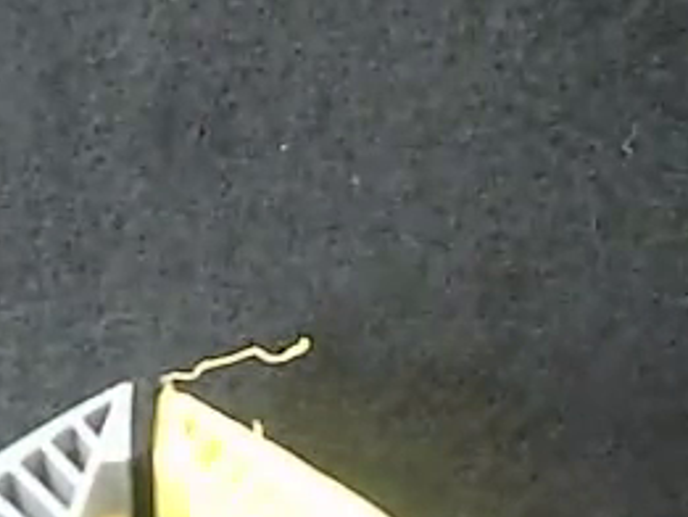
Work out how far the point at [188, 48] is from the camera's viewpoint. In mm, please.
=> 151 mm
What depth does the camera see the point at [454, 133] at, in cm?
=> 14.7 cm
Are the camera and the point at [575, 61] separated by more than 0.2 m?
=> no
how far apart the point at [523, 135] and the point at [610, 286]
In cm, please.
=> 2.0 cm
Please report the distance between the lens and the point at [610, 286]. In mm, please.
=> 143 mm
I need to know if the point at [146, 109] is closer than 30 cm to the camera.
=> yes
